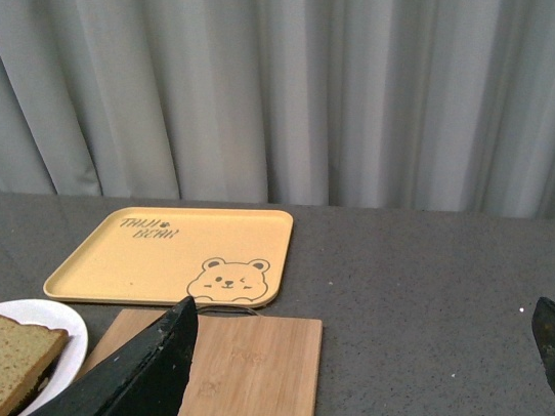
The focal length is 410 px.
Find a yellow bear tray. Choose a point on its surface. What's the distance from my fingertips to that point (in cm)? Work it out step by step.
Where the fingertips would meet: at (355, 307), depth ≈ 10.0 cm
Yellow bear tray: at (170, 257), depth ≈ 59.2 cm
Ahead = object depth − fingertip depth = 59.2 − 10.0 = 49.2 cm
Right of the fingertips ≈ -23.0 cm
Down from the fingertips ≈ 3.8 cm
Distance = √(ahead² + right² + down²) = √(49.2² + (-23.0)² + 3.8²) = 54.4 cm
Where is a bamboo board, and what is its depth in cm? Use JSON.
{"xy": [252, 376], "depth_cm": 39.8}
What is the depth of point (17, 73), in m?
0.62
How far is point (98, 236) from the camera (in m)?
0.64
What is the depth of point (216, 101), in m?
0.63
